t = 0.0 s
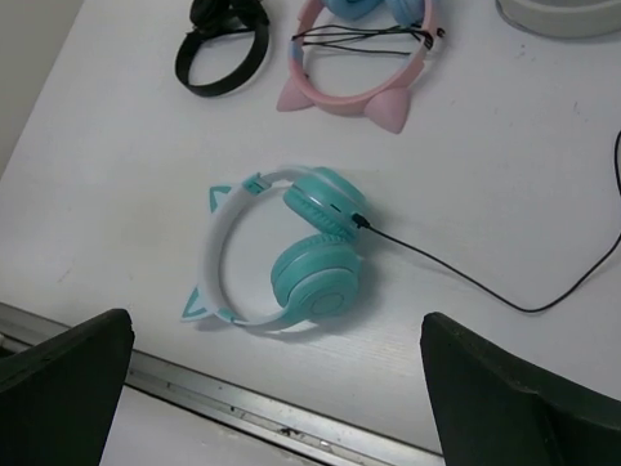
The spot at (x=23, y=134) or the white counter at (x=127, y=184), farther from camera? spot at (x=23, y=134)
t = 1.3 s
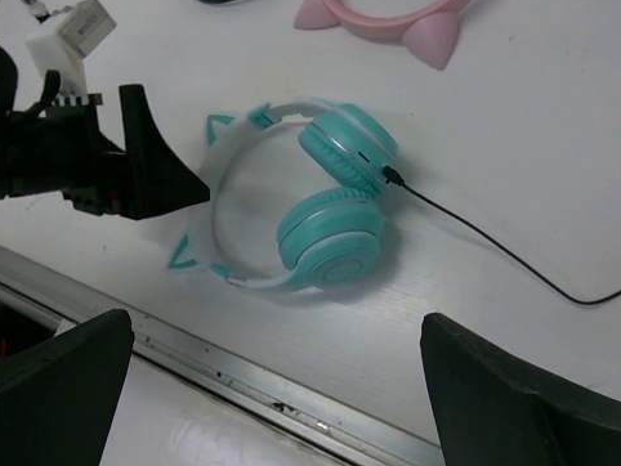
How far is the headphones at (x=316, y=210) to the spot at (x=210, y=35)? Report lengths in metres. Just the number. 0.311
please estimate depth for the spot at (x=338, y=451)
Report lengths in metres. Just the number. 0.398
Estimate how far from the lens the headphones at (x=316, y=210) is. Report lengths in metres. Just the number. 0.380
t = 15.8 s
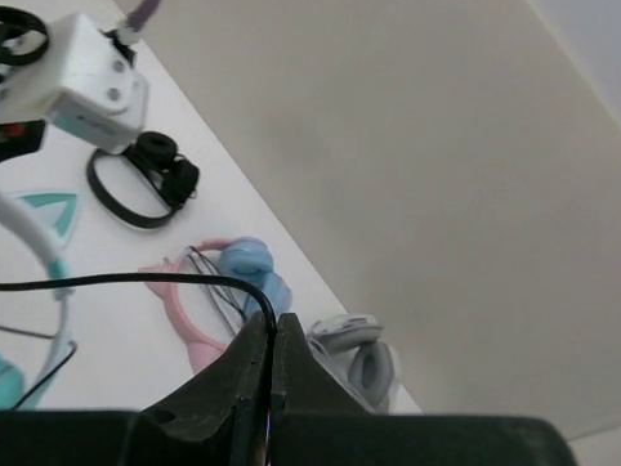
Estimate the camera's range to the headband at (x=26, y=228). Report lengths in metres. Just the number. 0.340
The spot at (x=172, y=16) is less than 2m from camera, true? Yes
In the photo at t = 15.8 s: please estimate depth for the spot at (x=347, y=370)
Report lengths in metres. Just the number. 0.891
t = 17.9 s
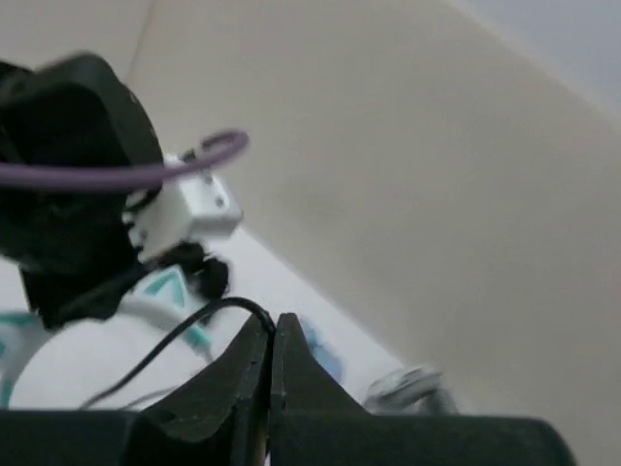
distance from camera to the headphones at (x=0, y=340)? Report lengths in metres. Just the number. 0.375
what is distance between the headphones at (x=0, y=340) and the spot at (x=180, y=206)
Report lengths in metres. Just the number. 0.195
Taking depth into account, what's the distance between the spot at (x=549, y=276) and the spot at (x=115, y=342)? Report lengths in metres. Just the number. 0.670
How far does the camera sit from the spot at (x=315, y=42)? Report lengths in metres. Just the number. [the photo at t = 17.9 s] 0.845
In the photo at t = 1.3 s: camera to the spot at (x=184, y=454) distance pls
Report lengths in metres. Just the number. 0.437
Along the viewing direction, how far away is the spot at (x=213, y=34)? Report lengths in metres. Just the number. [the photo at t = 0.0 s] 0.740
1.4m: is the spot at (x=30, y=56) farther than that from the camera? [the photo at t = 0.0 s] No
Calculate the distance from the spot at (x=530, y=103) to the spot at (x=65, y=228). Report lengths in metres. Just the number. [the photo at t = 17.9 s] 0.675
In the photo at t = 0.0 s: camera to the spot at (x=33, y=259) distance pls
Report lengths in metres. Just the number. 0.741
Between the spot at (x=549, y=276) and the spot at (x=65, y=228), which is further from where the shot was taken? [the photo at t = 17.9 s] spot at (x=549, y=276)
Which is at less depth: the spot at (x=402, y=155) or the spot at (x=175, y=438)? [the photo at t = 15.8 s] spot at (x=175, y=438)
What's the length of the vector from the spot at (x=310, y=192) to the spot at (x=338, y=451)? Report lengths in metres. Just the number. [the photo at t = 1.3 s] 0.227
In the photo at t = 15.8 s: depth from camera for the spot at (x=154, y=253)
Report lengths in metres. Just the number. 0.728
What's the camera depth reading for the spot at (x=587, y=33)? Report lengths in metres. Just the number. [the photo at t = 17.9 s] 0.706
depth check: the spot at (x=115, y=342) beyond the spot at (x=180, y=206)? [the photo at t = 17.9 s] Yes
